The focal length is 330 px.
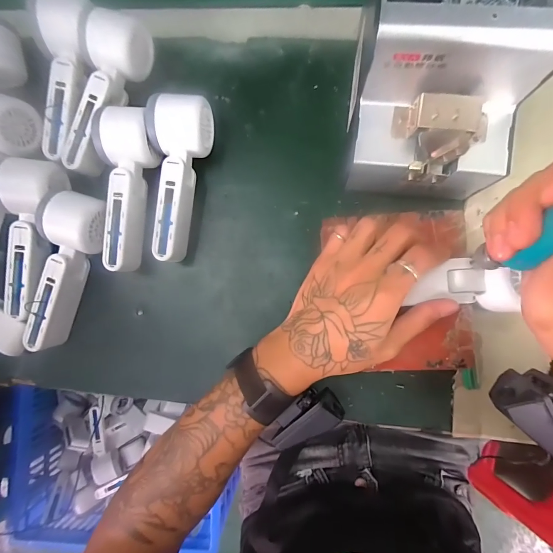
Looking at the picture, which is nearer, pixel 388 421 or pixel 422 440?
pixel 388 421

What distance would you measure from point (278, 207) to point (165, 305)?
16.7 centimetres

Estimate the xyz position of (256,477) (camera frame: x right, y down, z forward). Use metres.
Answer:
(-0.029, 0.294, 0.476)

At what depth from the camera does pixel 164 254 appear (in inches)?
12.80

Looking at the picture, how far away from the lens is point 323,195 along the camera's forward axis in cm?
35.8

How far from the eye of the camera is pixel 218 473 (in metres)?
0.286

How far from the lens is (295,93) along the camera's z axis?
14.25 inches

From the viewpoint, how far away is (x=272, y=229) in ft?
1.168

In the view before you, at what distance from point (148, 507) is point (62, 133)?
364 mm

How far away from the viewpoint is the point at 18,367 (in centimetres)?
36.7

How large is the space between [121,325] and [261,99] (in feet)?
0.958

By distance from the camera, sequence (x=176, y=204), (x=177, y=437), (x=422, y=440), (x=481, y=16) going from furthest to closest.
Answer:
(x=422, y=440)
(x=176, y=204)
(x=177, y=437)
(x=481, y=16)

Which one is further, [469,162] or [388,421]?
[388,421]

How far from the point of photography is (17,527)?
0.655 m

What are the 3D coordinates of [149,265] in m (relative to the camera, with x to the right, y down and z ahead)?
(-0.142, -0.012, 0.368)

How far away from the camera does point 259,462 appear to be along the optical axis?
477 millimetres

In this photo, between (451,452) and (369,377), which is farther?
(451,452)

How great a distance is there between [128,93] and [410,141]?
0.303 m

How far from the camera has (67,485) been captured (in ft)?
2.350

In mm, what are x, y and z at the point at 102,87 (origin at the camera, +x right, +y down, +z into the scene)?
(-174, -189, 332)

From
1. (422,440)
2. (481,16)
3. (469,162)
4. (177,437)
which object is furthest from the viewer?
(422,440)

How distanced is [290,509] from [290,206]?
365 mm

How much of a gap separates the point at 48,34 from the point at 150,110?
13.9 cm
